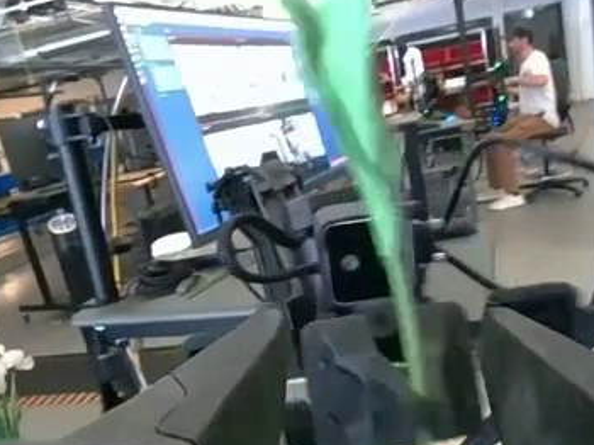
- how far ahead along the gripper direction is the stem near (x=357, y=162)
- Around 2.3 inches
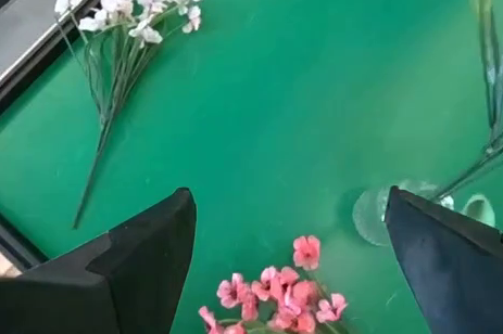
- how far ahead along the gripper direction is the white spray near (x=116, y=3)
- Around 13.7 inches
